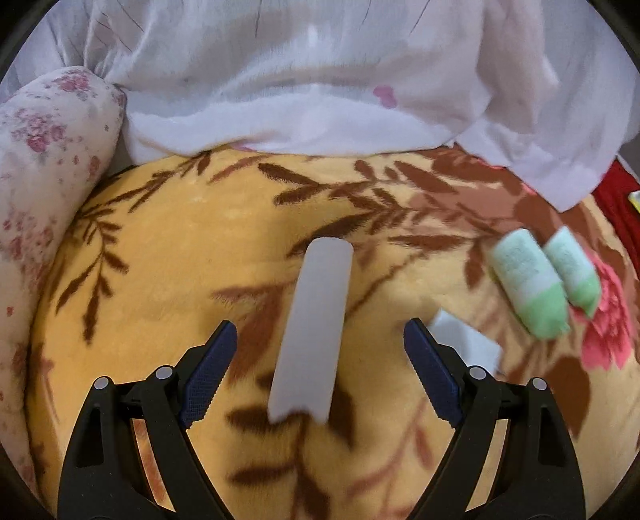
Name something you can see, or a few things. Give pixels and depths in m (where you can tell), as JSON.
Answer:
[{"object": "charger", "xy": [466, 346], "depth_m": 0.120}, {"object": "tube", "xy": [531, 283], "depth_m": 0.129}, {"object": "pillow", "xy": [44, 192]}, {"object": "blanket", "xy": [168, 248], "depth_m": 0.193}]

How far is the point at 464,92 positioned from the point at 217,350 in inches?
14.08

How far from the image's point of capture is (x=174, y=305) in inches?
6.25

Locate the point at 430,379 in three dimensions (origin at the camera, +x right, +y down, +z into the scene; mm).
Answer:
(41, 46, 80)

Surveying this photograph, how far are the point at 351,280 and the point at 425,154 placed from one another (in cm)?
21.2

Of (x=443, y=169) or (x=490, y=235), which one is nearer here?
(x=490, y=235)

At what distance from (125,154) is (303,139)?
0.32m

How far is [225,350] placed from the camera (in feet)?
0.31

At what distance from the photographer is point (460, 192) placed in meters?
0.24

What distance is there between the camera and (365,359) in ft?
0.45

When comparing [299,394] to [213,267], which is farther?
[213,267]

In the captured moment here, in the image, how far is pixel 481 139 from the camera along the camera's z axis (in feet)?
0.88

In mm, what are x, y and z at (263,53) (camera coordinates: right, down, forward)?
(-70, -247, 211)

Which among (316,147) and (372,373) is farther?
(316,147)

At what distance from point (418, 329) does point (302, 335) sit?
0.06 metres

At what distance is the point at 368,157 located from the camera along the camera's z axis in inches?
10.38

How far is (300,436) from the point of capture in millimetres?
109

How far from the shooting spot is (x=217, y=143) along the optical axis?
27.2 centimetres
